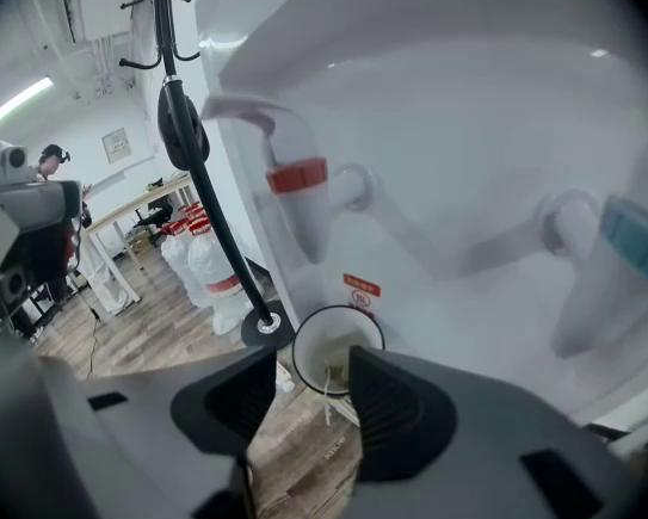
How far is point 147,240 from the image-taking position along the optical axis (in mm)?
2332

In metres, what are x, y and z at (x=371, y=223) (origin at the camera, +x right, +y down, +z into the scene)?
(0.030, -0.022, 0.110)

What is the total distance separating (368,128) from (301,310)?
186 millimetres

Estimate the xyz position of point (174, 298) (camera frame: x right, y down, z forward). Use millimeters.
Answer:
(-1111, 303, 1079)

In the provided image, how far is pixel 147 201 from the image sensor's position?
1.038m

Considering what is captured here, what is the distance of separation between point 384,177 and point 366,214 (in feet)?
0.085

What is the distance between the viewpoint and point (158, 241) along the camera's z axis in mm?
2343

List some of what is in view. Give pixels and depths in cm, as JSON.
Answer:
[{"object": "cup", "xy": [315, 328], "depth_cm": 16.2}]

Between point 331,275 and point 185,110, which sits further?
point 185,110

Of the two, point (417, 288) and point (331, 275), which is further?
point (331, 275)

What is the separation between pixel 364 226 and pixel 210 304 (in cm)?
113.7

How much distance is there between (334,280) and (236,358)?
10.5cm

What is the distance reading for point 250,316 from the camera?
0.838 meters

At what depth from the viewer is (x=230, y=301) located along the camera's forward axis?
82.6 cm

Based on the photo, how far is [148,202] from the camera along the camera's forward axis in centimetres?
104.9

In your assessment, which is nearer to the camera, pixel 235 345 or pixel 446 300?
pixel 446 300

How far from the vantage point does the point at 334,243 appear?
5.40 inches

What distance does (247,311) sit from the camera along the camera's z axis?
87.3 cm
